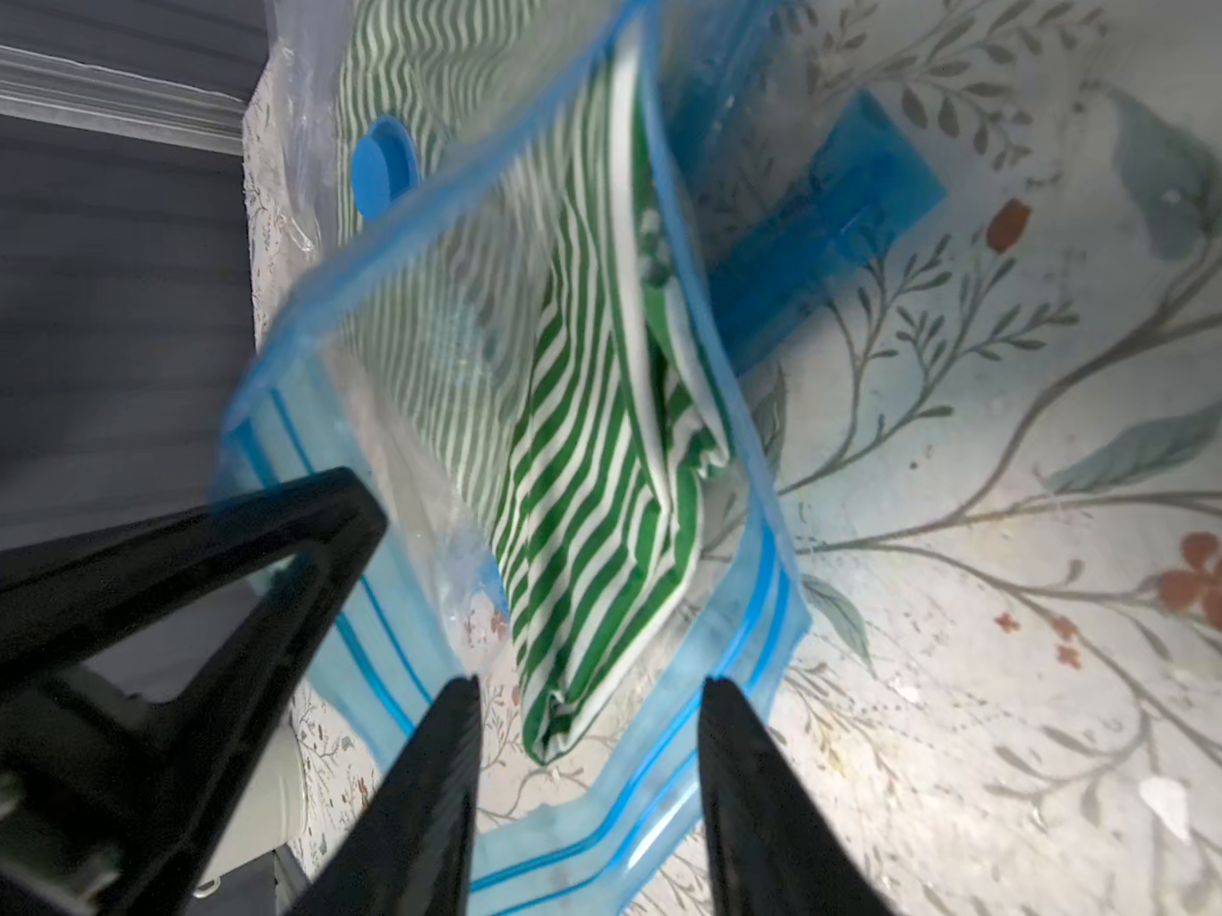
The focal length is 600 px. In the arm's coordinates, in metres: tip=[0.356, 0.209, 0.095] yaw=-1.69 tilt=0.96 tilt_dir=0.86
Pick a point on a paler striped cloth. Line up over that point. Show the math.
Paler striped cloth: at (581, 430)
Going straight down, the gripper lands at: (857, 595)
Error right in the image ≈ -0.063 m
Error up in the image ≈ 0.036 m
Image right, in the arm's axes = (cos(yaw), sin(yaw)) = (cos(-1.69), sin(-1.69)) = (-0.119, -0.993)
Image up, in the arm's axes = (-sin(yaw), cos(yaw)) = (0.993, -0.119)
Move = error right · image right + error up · image up = -0.063 · (-0.119, -0.993) + 0.036 · (0.993, -0.119) = (0.043, 0.058) m
Goal = tip + move = (0.356, 0.209) + (0.043, 0.058) = (0.399, 0.267) m
Distance to move = √(0.043² + 0.058²) = 0.072 m
Lined up to begin with (within 0.02 m)? 0.072 ≥ 0.02, so no
